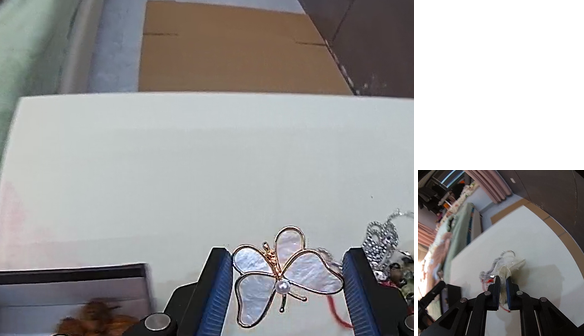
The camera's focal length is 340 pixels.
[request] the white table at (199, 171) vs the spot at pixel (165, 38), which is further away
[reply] The spot at pixel (165, 38)
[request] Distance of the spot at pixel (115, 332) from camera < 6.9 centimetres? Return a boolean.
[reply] False
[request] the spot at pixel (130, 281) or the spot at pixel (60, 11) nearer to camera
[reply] The spot at pixel (130, 281)
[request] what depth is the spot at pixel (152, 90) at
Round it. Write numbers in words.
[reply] Ninety-three centimetres
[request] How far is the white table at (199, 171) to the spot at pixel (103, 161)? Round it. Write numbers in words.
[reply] Seven centimetres
